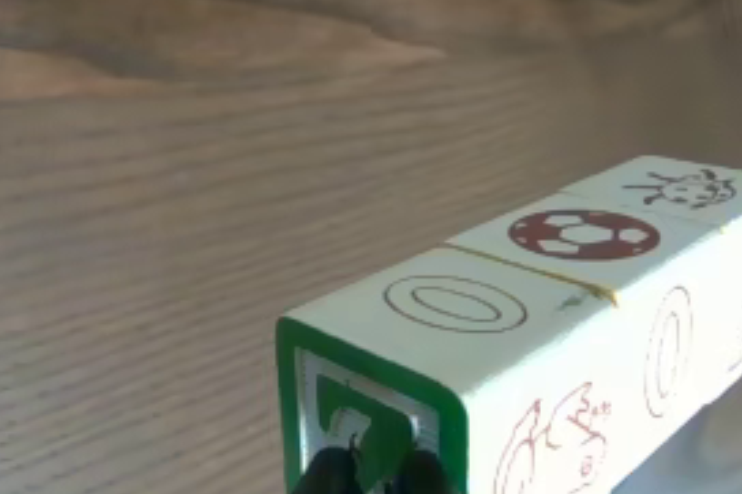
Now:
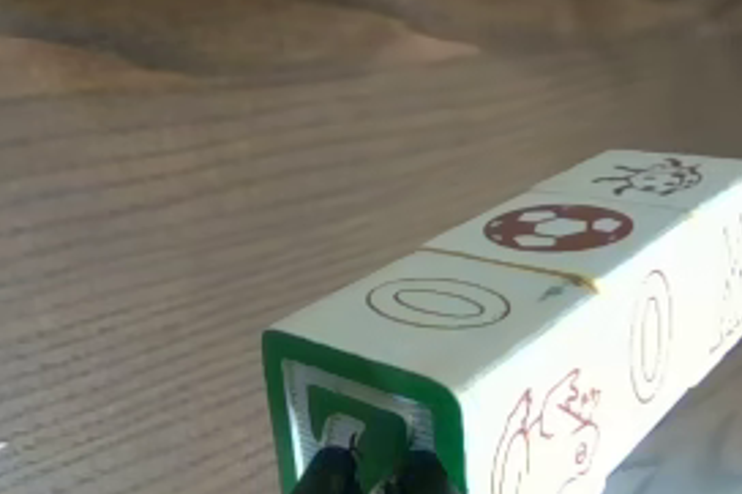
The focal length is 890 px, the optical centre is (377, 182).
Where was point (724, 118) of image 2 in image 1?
[693, 118]
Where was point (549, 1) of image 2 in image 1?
[515, 5]
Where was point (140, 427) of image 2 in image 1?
[113, 424]
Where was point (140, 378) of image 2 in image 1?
[112, 376]
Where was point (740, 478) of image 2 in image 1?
[718, 473]
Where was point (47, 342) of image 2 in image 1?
[19, 342]
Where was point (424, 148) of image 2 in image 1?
[391, 150]
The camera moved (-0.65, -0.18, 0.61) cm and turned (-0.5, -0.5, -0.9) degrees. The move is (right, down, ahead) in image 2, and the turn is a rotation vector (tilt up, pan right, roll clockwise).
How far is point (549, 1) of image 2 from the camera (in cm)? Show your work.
In image 1: (515, 5)
Lens distortion: small
With the camera's turn undone = (515, 5) rotated by (0.5, 0.5, 0.9) degrees = (526, -1)
Parallax in x = 526 - 549 = -23 px
Pixels from centre = 526 - 377 = 149 px
Depth = (focal length · move right - pixels from centre · move ahead) / parallax = (890 · (-0.65) - 149 · 0.61) / (-23) = (-578.5 - 90.89) / (-23) = -669.39 / (-23) = 29.1 cm
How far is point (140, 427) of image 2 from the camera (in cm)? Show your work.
In image 1: (113, 424)
Lens distortion: small
With the camera's turn undone = (113, 424) rotated by (0.5, 0.5, 0.9) degrees = (118, 411)
Parallax in x = 118 - 140 = -22 px
Pixels from centre = 118 - 377 = -259 px
Depth = (focal length · move right - pixels from centre · move ahead) / parallax = (890 · (-0.65) - (-259) · 0.61) / (-22) = (-578.5 - (-157.99)) / (-22) = -420.51 / (-22) = 19.1 cm
